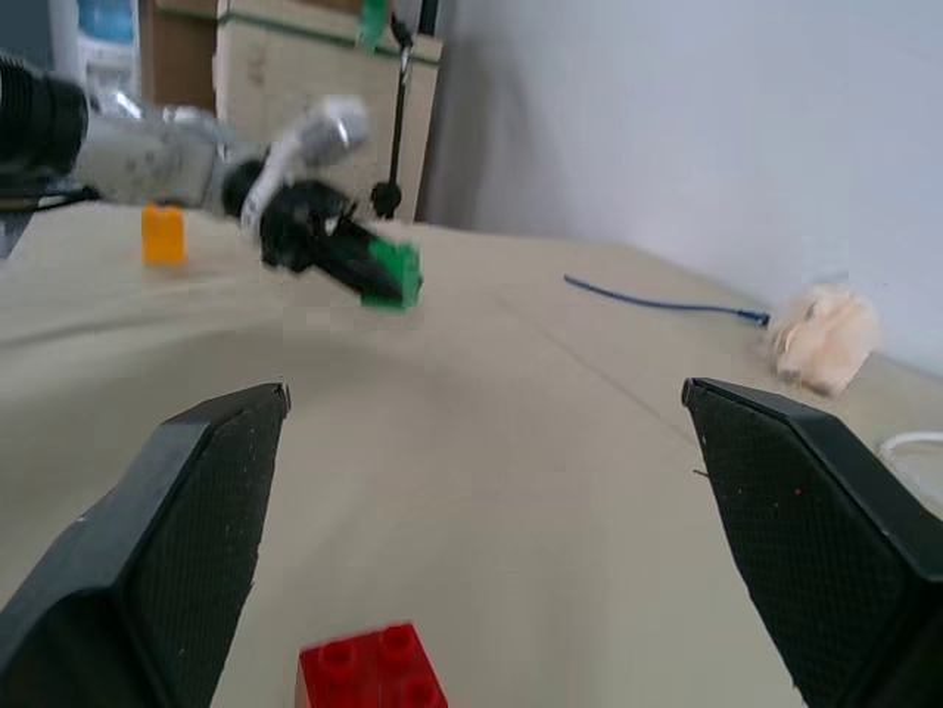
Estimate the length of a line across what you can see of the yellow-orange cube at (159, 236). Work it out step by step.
Physical size ≈ 3.2 cm
Opposite edges: (142, 236), (184, 236)
Size in the image = 184 - 142 = 42 px
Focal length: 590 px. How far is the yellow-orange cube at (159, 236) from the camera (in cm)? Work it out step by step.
Distance from the camera = focal length × physical size / size in the image = 590 × 3.2 / 42 = 45.0 cm
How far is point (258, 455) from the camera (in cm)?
8.9
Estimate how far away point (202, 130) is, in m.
0.378
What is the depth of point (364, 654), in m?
0.151
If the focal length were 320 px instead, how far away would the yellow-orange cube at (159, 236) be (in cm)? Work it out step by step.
Distance from the camera = focal length × physical size / size in the image = 320 × 3.2 / 42 = 24.4 cm
